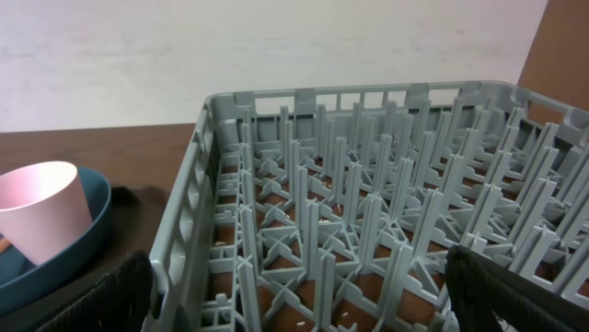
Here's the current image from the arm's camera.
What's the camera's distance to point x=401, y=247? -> About 19.6 centimeters
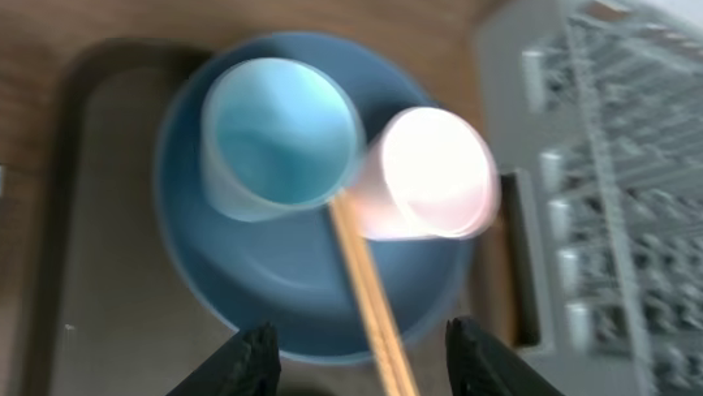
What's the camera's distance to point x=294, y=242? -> About 28.2 centimeters
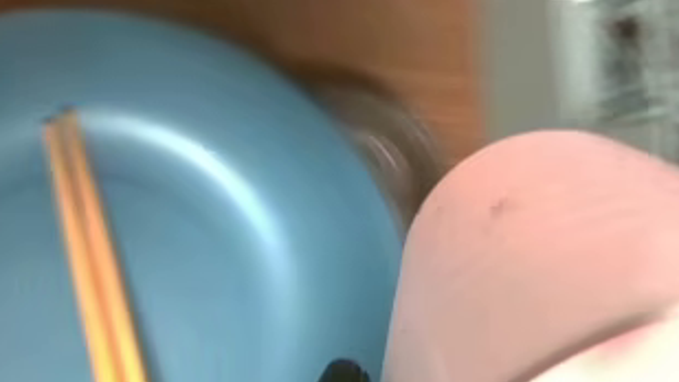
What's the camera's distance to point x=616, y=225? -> About 7.3 centimeters
